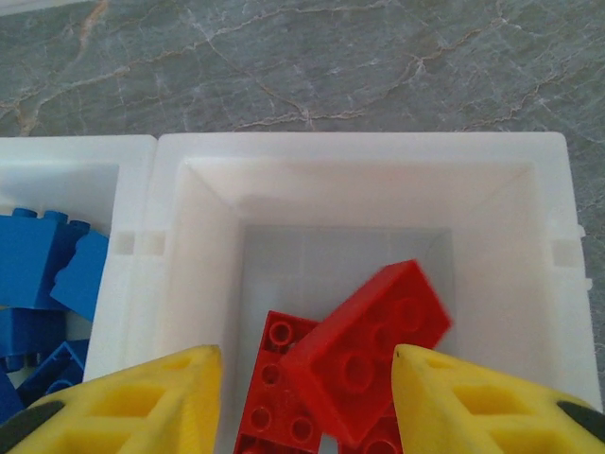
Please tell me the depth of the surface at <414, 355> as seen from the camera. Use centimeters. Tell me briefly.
8.3 cm.
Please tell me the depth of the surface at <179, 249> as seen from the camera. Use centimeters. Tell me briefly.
10.8 cm.
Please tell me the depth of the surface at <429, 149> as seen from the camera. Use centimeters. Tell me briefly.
10.5 cm.
